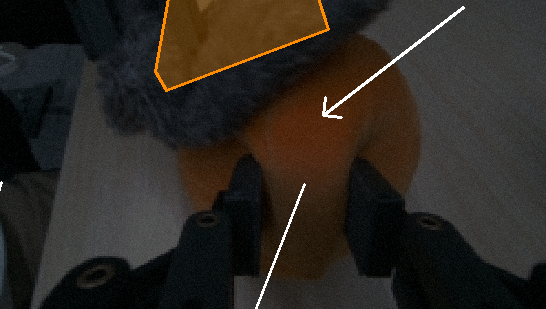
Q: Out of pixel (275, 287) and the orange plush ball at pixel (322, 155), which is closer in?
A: orange plush ball at pixel (322, 155)
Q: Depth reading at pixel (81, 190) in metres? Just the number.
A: 0.186
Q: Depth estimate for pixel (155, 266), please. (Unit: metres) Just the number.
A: 0.062
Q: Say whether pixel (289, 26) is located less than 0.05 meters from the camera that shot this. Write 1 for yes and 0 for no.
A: 0
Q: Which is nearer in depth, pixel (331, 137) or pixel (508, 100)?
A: pixel (331, 137)
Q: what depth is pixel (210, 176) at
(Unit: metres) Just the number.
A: 0.105
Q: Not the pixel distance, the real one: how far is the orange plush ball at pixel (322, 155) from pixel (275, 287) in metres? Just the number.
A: 0.106
